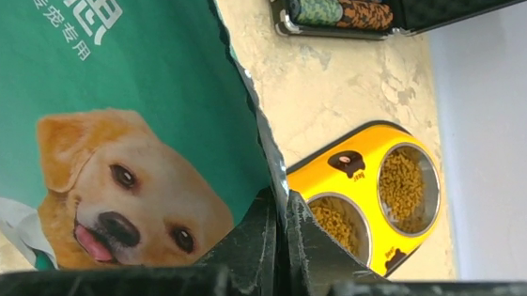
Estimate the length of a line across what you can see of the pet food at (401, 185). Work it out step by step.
Physical size ≈ 12.3 cm
Edge pixels: (398, 149), (405, 232)
Apparent size = √((405 - 398)² + (232 - 149)²) = 83 px
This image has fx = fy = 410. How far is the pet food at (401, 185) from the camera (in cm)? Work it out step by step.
Depth = focal length · physical size / apparent size = 410 · 12.3 / 83 = 60.8 cm
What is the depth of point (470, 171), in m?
0.71
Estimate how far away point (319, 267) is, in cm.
7.9
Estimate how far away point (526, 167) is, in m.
0.63
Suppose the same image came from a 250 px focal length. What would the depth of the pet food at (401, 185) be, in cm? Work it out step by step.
Depth = focal length · physical size / apparent size = 250 · 12.3 / 83 = 37.0 cm
